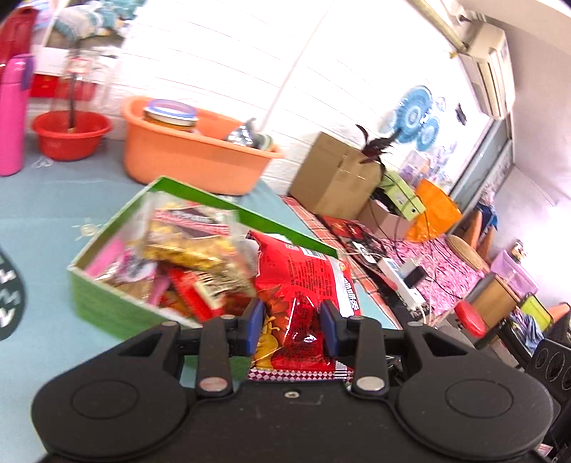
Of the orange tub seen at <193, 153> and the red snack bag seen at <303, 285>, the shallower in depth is the red snack bag.
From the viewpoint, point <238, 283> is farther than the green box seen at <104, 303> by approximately 0.08 m.
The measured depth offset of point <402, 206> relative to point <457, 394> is 0.93 m.
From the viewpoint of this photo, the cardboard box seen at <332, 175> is 0.81 m away.
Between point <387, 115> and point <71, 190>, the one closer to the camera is point <71, 190>.
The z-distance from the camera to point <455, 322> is 1.48 m.
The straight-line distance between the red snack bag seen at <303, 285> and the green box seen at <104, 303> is 0.16 m.
